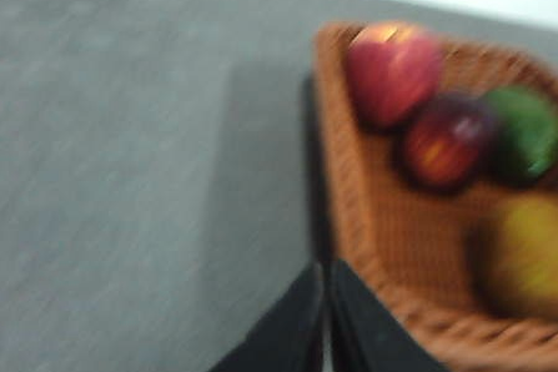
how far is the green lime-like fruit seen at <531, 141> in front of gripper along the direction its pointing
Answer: 23.8cm.
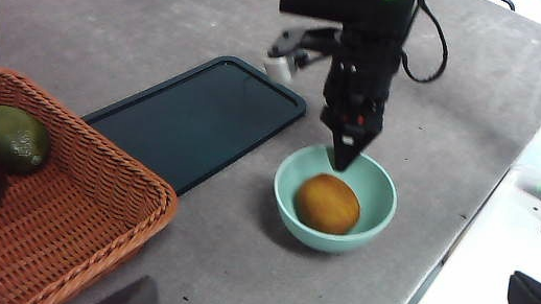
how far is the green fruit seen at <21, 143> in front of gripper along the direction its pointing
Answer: 32.6cm.
